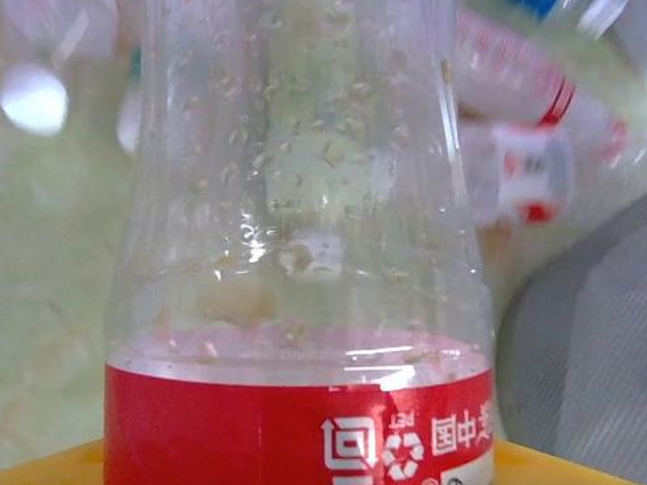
(1) Between the surface at 513,268 and the red-label bottle at 293,341, how far is it? Use m.
Solution: 0.33m
(2) At what distance from the camera does the red-label bottle at 293,341 appear? Use m.
Solution: 0.06m
(3) Is the surface at 149,369 nearer to the camera than the surface at 47,423, or the other way round?
Solution: the surface at 149,369
(4) Give me the depth of the surface at 515,47. Use m.
Solution: 0.37m
(5) For this photo, is the surface at 617,199 or the surface at 19,23 closer to the camera?
Solution: the surface at 19,23
(6) From this vantage point, how far off is the surface at 100,90? Use m.
Solution: 0.33m
(7) Estimate depth: the surface at 513,268. Use m.
Solution: 0.36m
